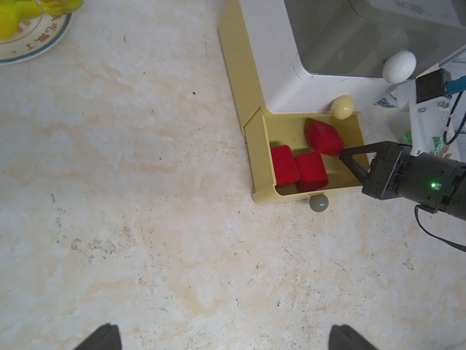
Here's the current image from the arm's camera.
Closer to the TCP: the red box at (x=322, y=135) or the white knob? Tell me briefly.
closer: the white knob
